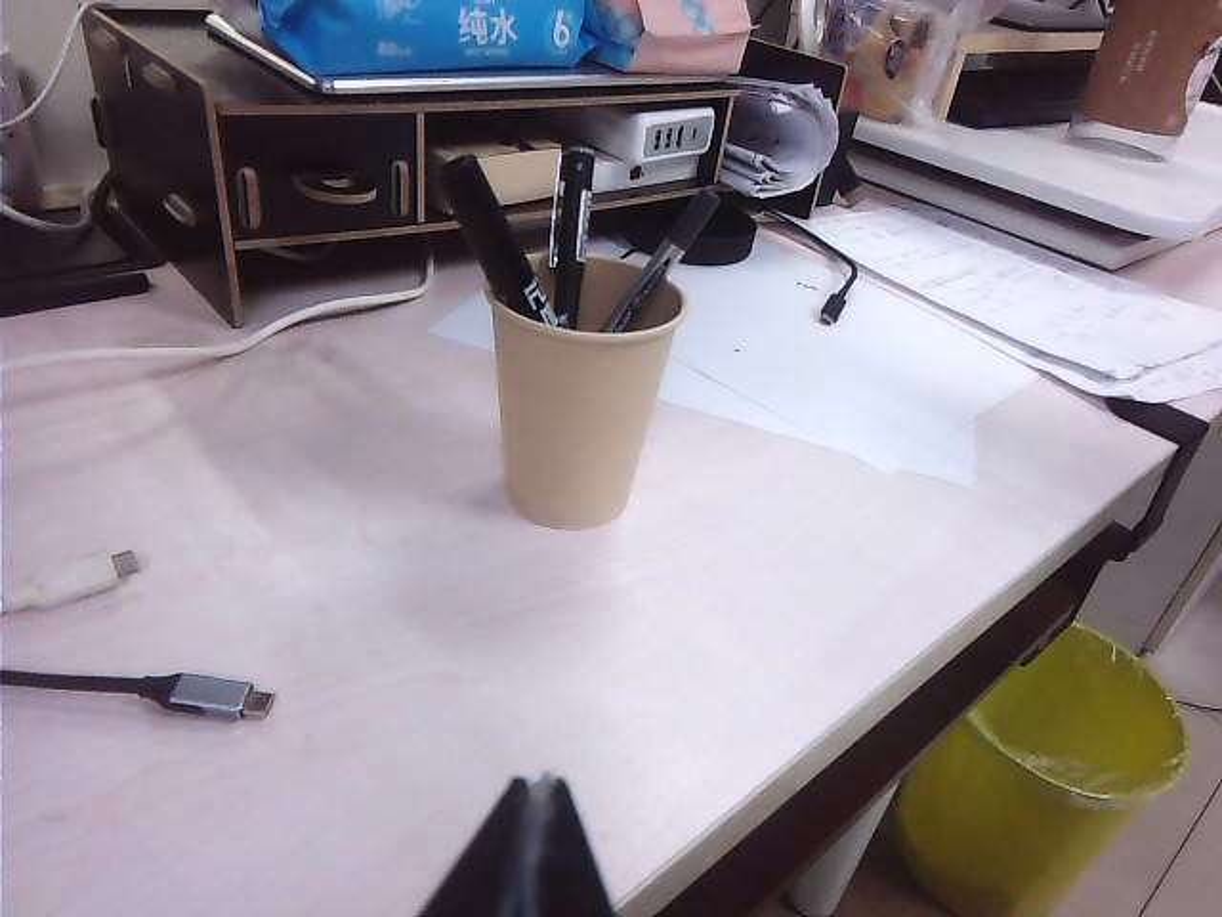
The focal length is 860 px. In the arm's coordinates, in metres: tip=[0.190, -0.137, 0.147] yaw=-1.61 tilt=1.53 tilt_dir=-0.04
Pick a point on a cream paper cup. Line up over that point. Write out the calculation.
Cream paper cup: pixel (577, 409)
Spot straight below the gripper: below the image
Error right in the image ~ -0.005 m
Error up in the image ~ 0.221 m
Image right, in the arm's axes = (cos(yaw), sin(yaw)) = (cos(-1.61), sin(-1.61)) = (-0.039, -0.999)
Image up, in the arm's axes = (-sin(yaw), cos(yaw)) = (0.999, -0.039)
Move = error right * image right + error up * image up = -0.005 * (-0.039, -0.999) + 0.221 * (0.999, -0.039) = (0.221, -0.004) m
New position = tip + move = (0.190, -0.137) + (0.221, -0.004) = (0.411, -0.141) m
Length of the move = sqrt(0.221**2 + (-0.004)**2) = 0.221 m
Lined up before the move (within 0.02 m)? 0.221 >= 0.02, so no
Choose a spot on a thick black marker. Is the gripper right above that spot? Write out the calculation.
Thick black marker: pixel (493, 234)
Spot straight below the gripper: below the image
Error right in the image ~ -0.038 m
Error up in the image ~ 0.228 m
Image right, in the arm's axes = (cos(yaw), sin(yaw)) = (cos(-1.61), sin(-1.61)) = (-0.039, -0.999)
Image up, in the arm's axes = (-sin(yaw), cos(yaw)) = (0.999, -0.039)
Move = error right * image right + error up * image up = -0.038 * (-0.039, -0.999) + 0.228 * (0.999, -0.039) = (0.229, 0.029) m
New position = tip + move = (0.190, -0.137) + (0.229, 0.029) = (0.419, -0.108) m
Length of the move = sqrt(0.229**2 + 0.029**2) = 0.231 m
Lined up (within 0.02 m)? 0.231 >= 0.02, so no
